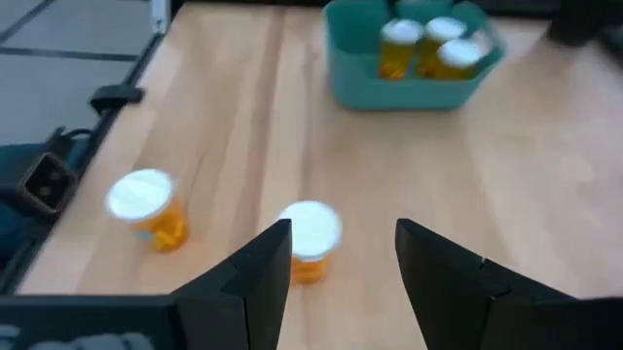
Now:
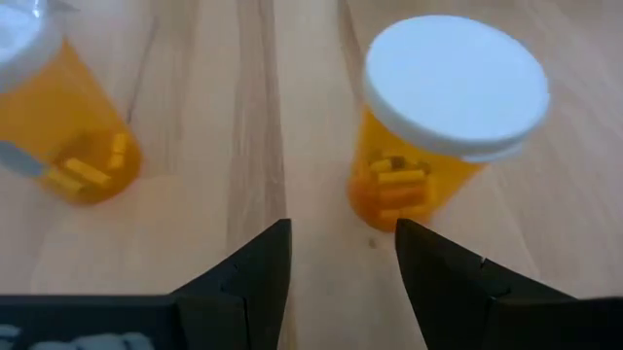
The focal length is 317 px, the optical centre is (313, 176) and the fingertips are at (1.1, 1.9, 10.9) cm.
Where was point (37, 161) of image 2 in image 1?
[149, 234]
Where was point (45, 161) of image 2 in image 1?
[149, 232]
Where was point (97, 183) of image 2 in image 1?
[168, 243]
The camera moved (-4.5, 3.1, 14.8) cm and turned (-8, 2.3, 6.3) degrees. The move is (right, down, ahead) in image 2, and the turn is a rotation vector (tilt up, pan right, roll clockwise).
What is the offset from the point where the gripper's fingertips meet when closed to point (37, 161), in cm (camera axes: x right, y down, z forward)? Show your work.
In image 1: (149, 234)
Lens distortion: small
Corrected for the turn = (149, 234) rotated by (8, -2.3, -6.3) degrees = (141, 208)
Parallax in x = 141 - 37 = 104 px
Pixels from centre = 141 - 313 = -172 px
Depth = (focal length * move right - pixels from centre * move ahead) / parallax = (317 * (-4.5) - (-172) * 14.8) / 104 = (-1426.5 - (-2545.6)) / 104 = 1119.1 / 104 = 10.8 cm
Right of the camera = (x - centre x) * depth / focal length = (37 - 313) * 10.8 / 317 = -9.4 cm
Down from the camera = (y - centre y) * depth / focal length = (161 - 176) * 10.8 / 317 = -0.5 cm
Offset = (right, down, depth) - fingertips = (-9.4, -0.5, 10.8) - (1.1, 1.9, 10.9) = (-10.5, -2.4, -0.1) cm
Between the fingers? no
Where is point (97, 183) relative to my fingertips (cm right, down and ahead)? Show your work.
In image 1: (168, 243)
Lens distortion: small
Corrected for the turn = (168, 243) rotated by (8, -2.3, -6.3) degrees = (162, 215)
Parallax in x = 162 - 97 = 65 px
Pixels from centre = 162 - 313 = -151 px
Depth = (focal length * move right - pixels from centre * move ahead) / parallax = (317 * (-4.5) - (-151) * 14.8) / 65 = (-1426.5 - (-2234.8)) / 65 = 808.3 / 65 = 12.4 cm
Right of the camera = (x - centre x) * depth / focal length = (97 - 313) * 12.4 / 317 = -8.4 cm
Down from the camera = (y - centre y) * depth / focal length = (183 - 176) * 12.4 / 317 = 0.3 cm
Offset = (right, down, depth) - fingertips = (-8.4, 0.3, 12.4) - (1.1, 1.9, 10.9) = (-9.5, -1.6, 1.5) cm
Between the fingers? no
